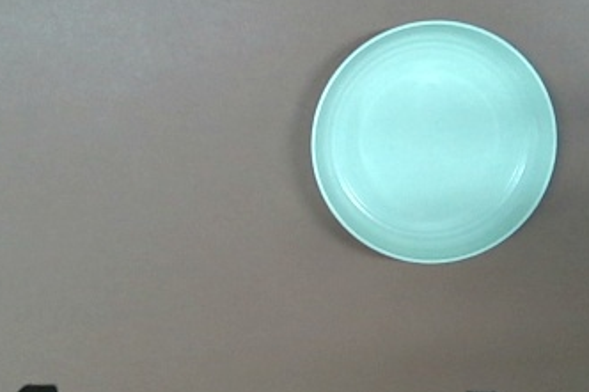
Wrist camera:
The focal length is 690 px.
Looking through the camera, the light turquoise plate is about 533 mm away.
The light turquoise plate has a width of 182 mm.
